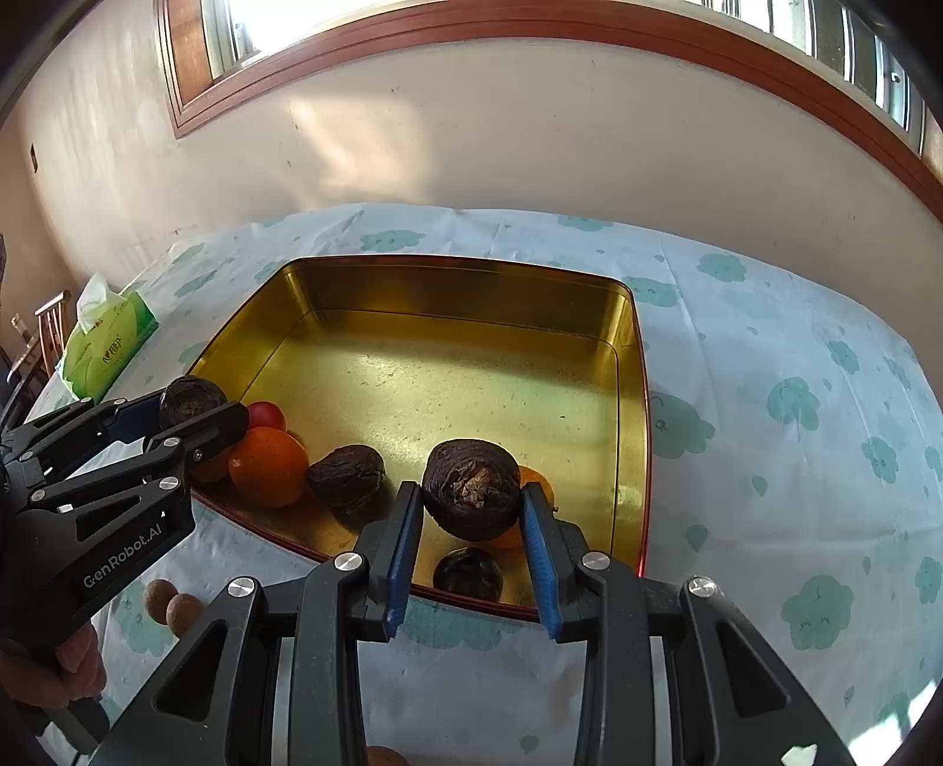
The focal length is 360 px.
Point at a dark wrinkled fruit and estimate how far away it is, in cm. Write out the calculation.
Position in the image: (470, 479)
Edges: (471, 439), (471, 541)
Apparent span = 541 − 439 = 102 px
Real span ≈ 3.4 cm
Distance = focal length × real span ÷ apparent span = 360 × 3.4 ÷ 102 = 12.0 cm
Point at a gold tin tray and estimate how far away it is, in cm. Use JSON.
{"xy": [401, 355], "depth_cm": 22.8}
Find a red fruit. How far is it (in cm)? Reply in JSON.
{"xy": [263, 413], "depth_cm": 17.4}
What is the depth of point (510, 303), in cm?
22.3
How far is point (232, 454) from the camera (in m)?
0.142
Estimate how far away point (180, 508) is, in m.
0.078
